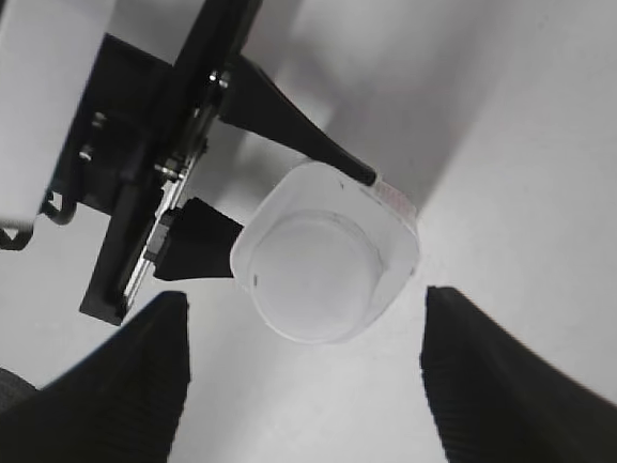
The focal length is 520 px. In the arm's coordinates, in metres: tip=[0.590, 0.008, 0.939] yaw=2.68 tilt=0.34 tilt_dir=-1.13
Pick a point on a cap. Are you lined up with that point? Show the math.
Cap: pixel (311, 279)
Where the gripper would land: (334, 282)
Gap right in the image ≈ -0.007 m
Gap up in the image ≈ 0.001 m
Image right, in the arm's axes = (cos(yaw), sin(yaw)) = (cos(2.68), sin(2.68)) = (-0.895, 0.445)
Image up, in the arm's axes = (-sin(yaw), cos(yaw)) = (-0.445, -0.895)
Move = gap right × image right + gap up × image up = -0.007 × (-0.895, 0.445) + 0.001 × (-0.445, -0.895) = (0.006, -0.004) m
Target = tip + move = (0.590, 0.008) + (0.006, -0.004) = (0.596, 0.004) m
Distance to move = √(0.006² + (-0.004)²) = 0.007 m
Lined up (within 0.02 m)? 0.007 < 0.02, so yes
